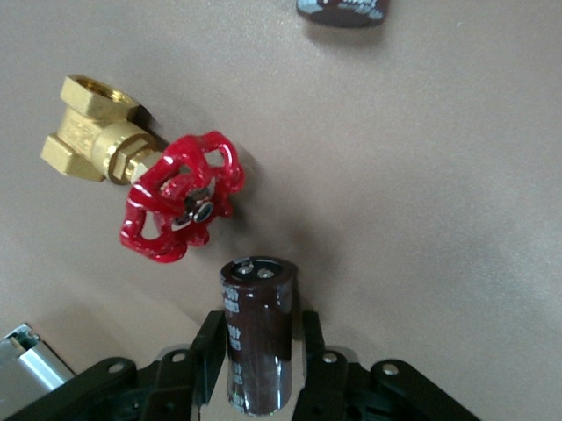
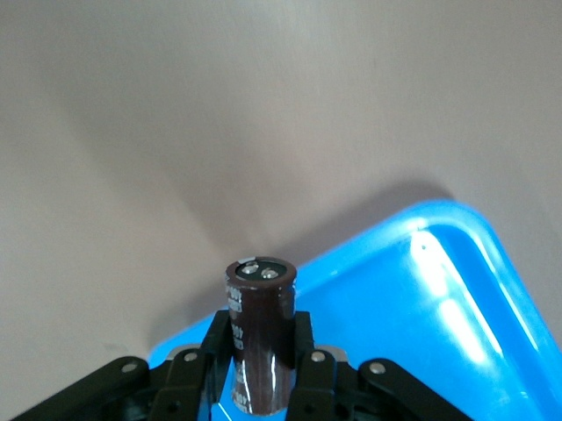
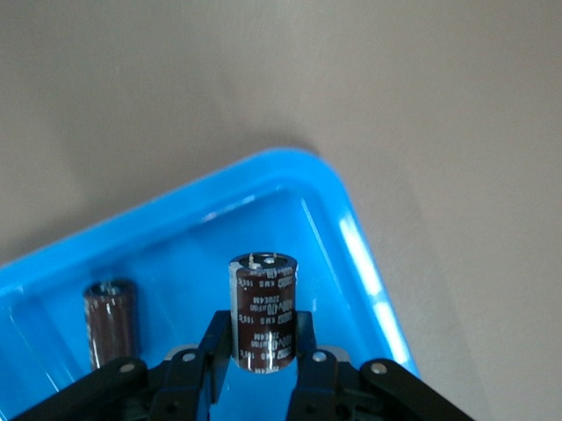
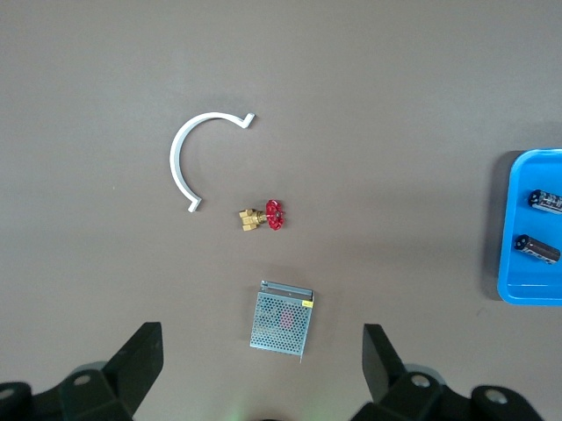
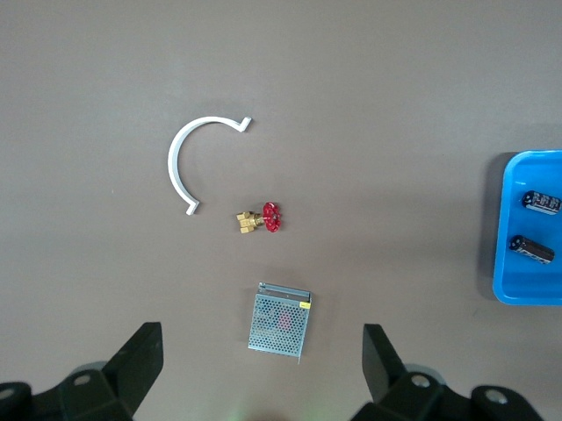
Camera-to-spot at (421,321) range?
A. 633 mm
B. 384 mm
A. 633 mm
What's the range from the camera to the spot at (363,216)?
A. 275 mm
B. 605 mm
B. 605 mm
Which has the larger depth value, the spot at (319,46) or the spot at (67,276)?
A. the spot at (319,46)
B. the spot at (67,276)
B. the spot at (67,276)
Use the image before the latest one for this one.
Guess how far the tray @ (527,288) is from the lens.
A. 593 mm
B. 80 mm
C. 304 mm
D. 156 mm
A. 593 mm
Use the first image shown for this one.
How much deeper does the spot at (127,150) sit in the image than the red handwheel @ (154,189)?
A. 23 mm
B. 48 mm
A. 23 mm
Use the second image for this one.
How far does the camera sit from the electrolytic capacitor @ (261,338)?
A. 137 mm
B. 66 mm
A. 137 mm
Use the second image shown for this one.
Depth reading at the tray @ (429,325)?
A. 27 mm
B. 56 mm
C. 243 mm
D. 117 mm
C. 243 mm
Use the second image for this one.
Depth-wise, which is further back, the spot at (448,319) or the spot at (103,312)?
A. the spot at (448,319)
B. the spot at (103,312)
B. the spot at (103,312)
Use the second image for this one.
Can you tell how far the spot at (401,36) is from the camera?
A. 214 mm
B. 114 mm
A. 214 mm
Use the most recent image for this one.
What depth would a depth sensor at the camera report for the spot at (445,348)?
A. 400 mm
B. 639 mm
B. 639 mm
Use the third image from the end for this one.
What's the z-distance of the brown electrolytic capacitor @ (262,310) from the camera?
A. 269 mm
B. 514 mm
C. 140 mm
C. 140 mm
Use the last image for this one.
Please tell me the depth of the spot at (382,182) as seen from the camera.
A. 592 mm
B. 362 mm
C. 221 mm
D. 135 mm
A. 592 mm
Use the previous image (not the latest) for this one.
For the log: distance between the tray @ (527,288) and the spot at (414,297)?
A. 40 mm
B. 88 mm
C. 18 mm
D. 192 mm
D. 192 mm
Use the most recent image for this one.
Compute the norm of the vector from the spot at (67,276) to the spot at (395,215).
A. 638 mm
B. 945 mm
A. 638 mm
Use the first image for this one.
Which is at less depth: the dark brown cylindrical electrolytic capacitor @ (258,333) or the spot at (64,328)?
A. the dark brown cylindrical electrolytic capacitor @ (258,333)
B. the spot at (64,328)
A. the dark brown cylindrical electrolytic capacitor @ (258,333)
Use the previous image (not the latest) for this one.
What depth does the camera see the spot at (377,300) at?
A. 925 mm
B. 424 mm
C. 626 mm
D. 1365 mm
C. 626 mm
